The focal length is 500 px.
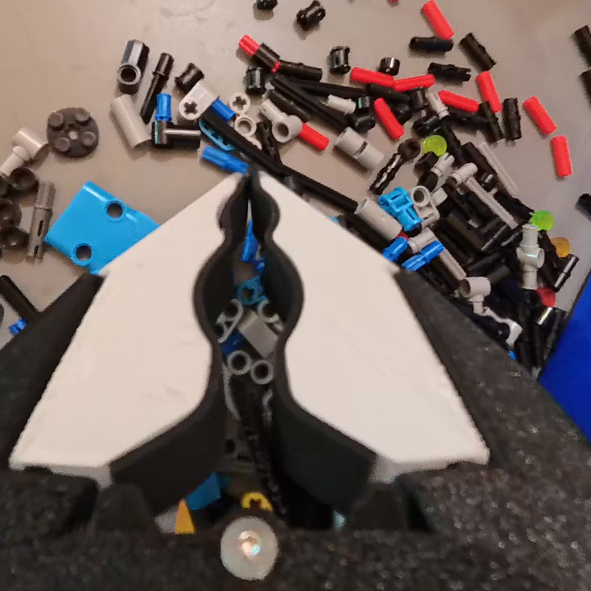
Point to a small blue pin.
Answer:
(245, 245)

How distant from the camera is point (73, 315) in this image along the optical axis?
8.4 centimetres

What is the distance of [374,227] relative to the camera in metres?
0.174

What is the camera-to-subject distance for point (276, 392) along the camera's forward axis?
7.9cm

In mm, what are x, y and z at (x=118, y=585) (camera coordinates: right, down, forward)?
(-18, 27, 52)

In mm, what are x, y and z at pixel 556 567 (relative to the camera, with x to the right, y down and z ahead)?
(27, 28, 61)

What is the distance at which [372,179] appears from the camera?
18.0 centimetres

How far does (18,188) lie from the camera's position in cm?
14.0

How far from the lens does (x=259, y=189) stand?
0.393ft

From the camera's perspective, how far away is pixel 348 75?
0.576 feet

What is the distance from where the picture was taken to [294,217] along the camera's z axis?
11.0 centimetres
